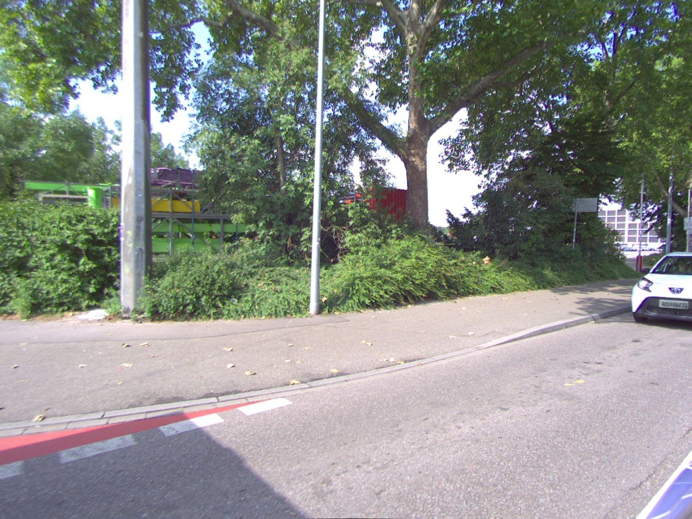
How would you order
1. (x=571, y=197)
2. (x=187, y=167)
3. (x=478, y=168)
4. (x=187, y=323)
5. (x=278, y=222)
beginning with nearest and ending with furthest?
(x=187, y=323) < (x=187, y=167) < (x=278, y=222) < (x=571, y=197) < (x=478, y=168)

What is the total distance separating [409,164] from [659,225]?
36.1 meters

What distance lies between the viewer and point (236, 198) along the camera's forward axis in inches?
404

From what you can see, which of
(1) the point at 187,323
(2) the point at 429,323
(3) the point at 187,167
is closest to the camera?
(1) the point at 187,323

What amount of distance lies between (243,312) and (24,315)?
365cm

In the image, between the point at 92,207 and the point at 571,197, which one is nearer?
the point at 92,207

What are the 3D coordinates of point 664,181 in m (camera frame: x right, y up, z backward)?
(24.79, 5.87, -32.76)

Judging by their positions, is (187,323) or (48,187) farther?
(48,187)

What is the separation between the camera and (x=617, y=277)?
18.5 metres

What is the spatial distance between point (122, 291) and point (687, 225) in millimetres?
33694

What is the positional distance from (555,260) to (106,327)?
601 inches

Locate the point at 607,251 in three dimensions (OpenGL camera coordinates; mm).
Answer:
(11516, 339, -18660)

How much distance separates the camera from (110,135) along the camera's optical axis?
7.30m

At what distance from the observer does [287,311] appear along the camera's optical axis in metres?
8.35

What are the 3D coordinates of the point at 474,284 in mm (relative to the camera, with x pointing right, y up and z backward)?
(3533, -674, -11761)

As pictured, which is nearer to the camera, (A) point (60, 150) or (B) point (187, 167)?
(B) point (187, 167)

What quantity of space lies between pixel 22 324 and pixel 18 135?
1747 cm

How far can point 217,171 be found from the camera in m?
9.17

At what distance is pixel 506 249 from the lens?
14358 millimetres

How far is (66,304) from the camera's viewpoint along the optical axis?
25.2 feet

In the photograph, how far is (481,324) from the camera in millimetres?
7888

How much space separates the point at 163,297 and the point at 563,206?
15562mm

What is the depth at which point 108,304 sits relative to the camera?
7362 mm
